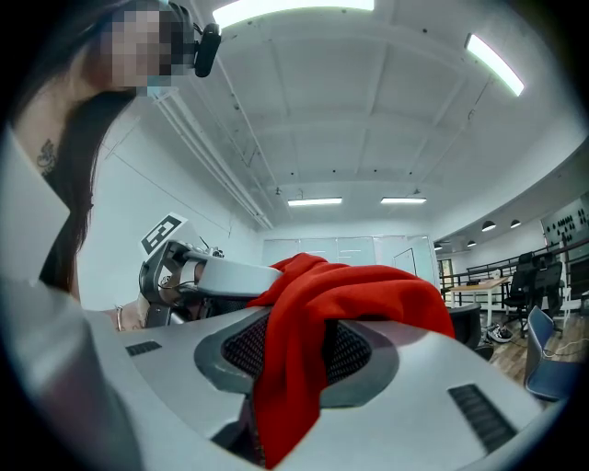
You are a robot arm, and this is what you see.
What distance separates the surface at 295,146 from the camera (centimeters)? Roughly 275.2 cm from the viewpoint.
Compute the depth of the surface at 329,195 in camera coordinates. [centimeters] Around 406.6 cm.
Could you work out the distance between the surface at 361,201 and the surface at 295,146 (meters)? About 2.696 m.
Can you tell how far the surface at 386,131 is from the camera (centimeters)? 216.2 cm or so.
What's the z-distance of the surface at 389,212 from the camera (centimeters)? Somewhere near 413.4 cm.
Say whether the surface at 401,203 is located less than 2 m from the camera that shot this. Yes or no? no
